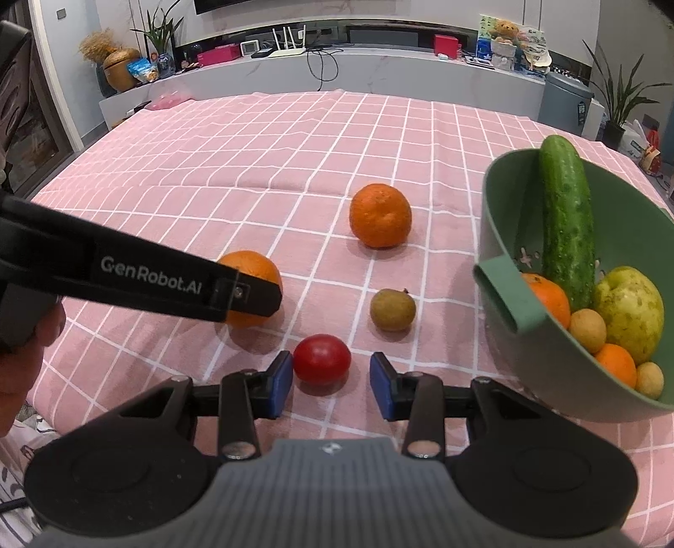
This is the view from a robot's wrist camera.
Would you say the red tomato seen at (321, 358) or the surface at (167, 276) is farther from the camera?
The red tomato seen at (321, 358).
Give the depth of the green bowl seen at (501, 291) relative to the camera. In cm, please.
Roughly 10.3cm.
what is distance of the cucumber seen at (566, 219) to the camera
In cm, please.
Roughly 14.6cm.
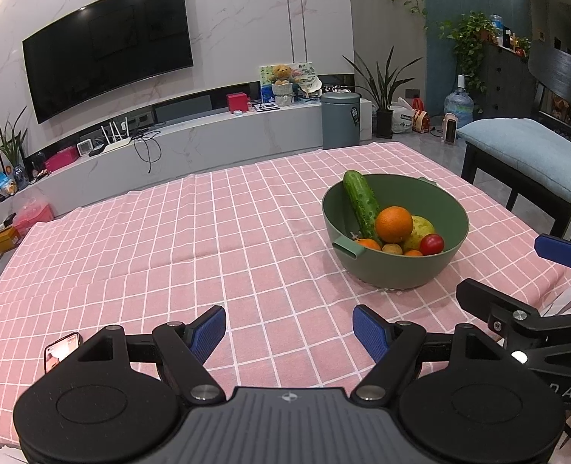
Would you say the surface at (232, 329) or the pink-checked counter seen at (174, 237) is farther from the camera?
The pink-checked counter seen at (174, 237).
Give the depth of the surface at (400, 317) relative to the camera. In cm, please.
Roughly 29.5cm.
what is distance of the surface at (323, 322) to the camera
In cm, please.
Roughly 30.3cm.
